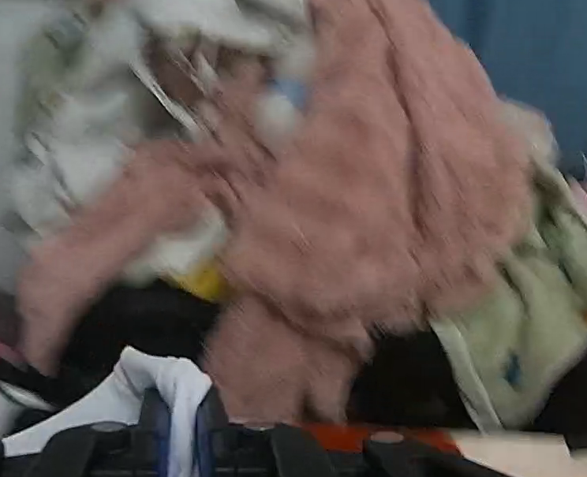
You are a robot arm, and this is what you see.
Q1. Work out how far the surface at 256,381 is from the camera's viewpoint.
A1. 75.0 centimeters

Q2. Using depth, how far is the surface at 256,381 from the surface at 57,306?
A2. 28.2 centimeters

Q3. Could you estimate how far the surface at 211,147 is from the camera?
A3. 79.8 centimeters

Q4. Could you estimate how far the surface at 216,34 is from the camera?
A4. 75.7 centimeters

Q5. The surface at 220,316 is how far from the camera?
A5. 76.6 centimeters

